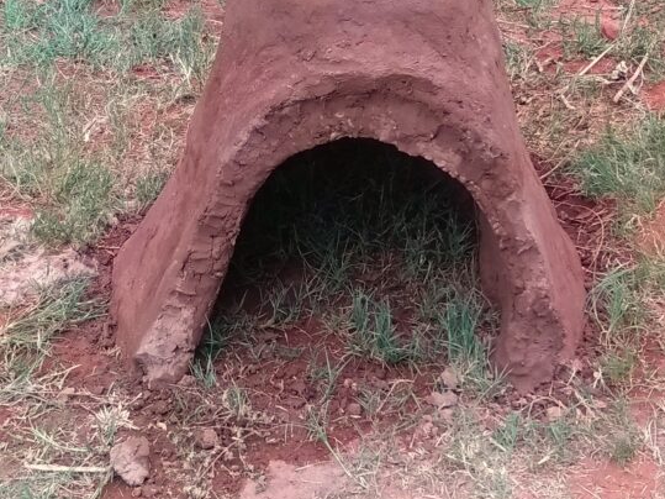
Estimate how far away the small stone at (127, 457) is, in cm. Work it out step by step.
Endpoints: (129, 435), (129, 486)
True size ≈ 12.8 cm
Size in pixels = 486 − 435 = 51 px
Focal length ≈ 1080 px
Distance = focal length × true size ÷ size in pixels = 1080 × 12.8 ÷ 51 = 271.1 cm
